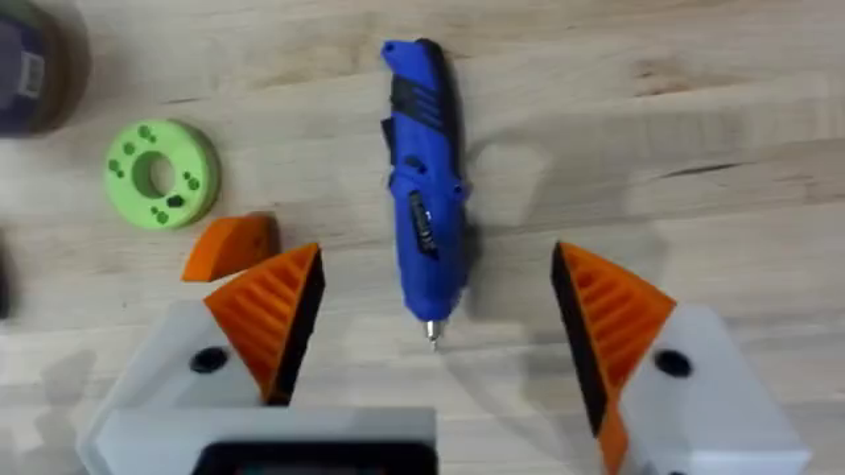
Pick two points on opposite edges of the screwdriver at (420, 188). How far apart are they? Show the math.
Actual size ≈ 5.5 cm
Edges: (389, 192), (467, 184)
Size in pixels = sqrt((467 - 389)^2 + (192 - 184)^2) = 78 px
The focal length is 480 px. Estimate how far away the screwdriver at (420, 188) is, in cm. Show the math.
Depth = focal length * actual size / size in pixels = 480 * 5.5 / 78 = 33.8 cm
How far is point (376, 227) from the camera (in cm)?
38.3
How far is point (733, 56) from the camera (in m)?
0.342
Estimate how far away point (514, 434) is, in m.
0.385
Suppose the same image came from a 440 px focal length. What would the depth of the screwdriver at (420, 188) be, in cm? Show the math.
Depth = focal length * actual size / size in pixels = 440 * 5.5 / 78 = 31.0 cm
